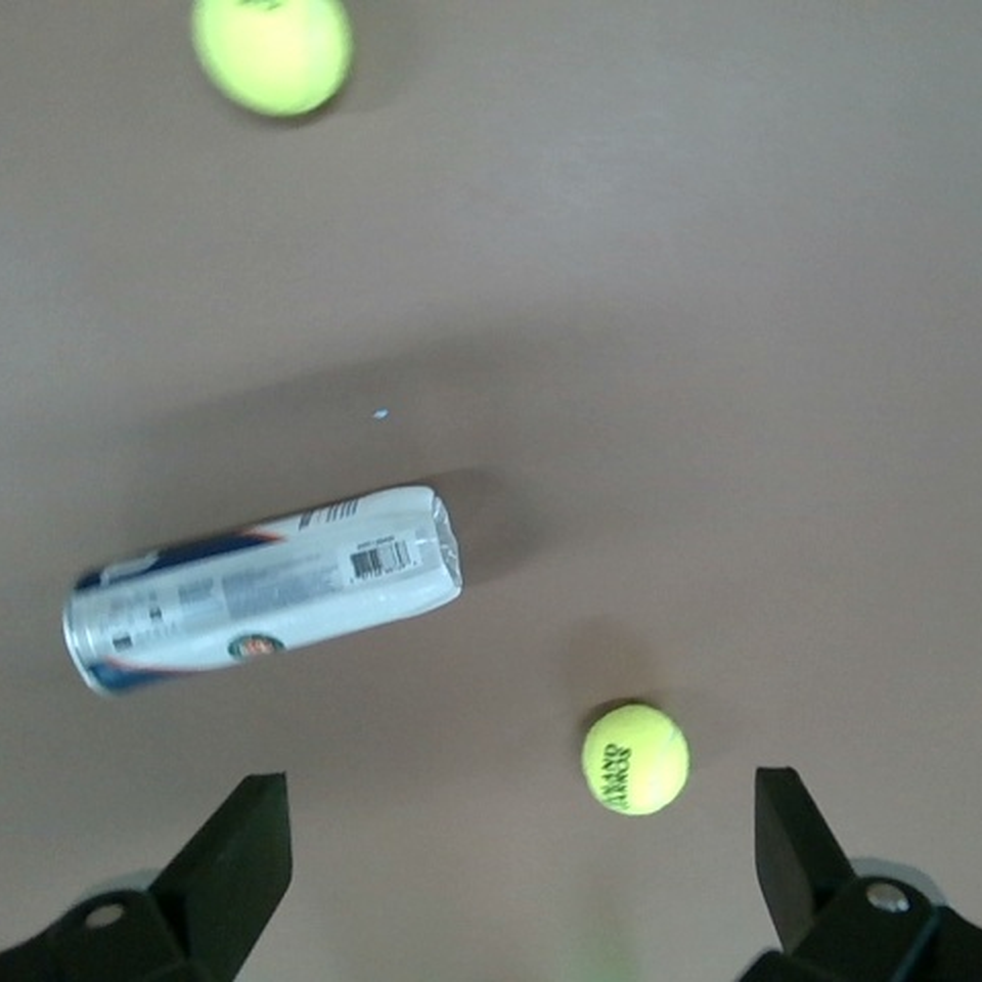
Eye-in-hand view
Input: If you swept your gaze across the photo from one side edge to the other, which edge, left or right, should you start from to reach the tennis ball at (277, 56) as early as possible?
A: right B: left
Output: B
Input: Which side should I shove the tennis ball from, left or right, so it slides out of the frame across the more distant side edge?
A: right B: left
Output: B
